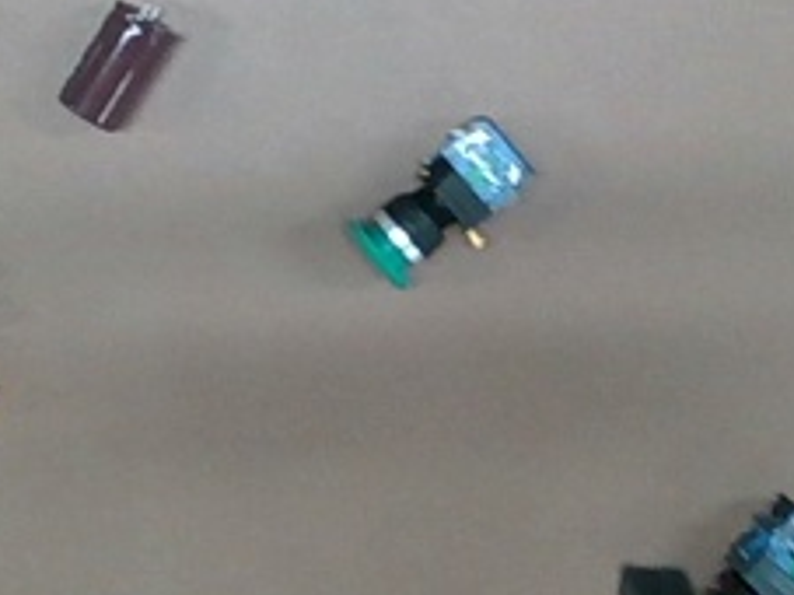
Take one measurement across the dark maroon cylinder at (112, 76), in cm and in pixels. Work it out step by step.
Real span ≈ 5.7 cm
Opposite edges: (86, 121), (154, 7)
Apparent span = √((154 - 86)² + (121 - 7)²) = 133 px
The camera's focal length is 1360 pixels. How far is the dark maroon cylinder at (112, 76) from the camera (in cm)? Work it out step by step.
Depth = focal length × real span / apparent span = 1360 × 5.7 / 133 = 58.3 cm
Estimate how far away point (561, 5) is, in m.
0.595
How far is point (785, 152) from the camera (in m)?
0.596
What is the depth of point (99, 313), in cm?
60.9
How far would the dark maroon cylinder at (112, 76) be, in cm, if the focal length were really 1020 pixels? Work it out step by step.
Depth = focal length × real span / apparent span = 1020 × 5.7 / 133 = 43.7 cm
